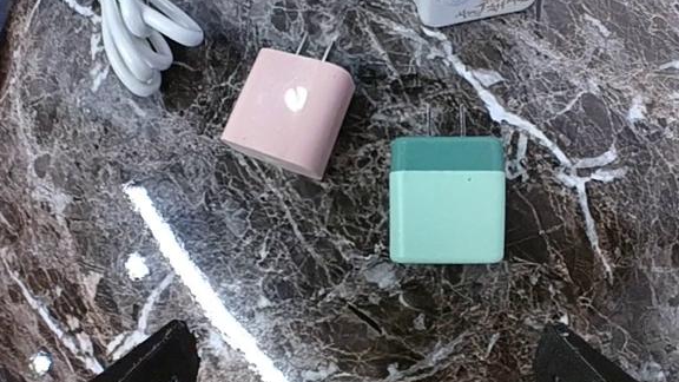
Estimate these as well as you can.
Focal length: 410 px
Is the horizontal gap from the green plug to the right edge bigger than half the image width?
no
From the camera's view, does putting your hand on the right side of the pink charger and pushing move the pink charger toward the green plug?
no
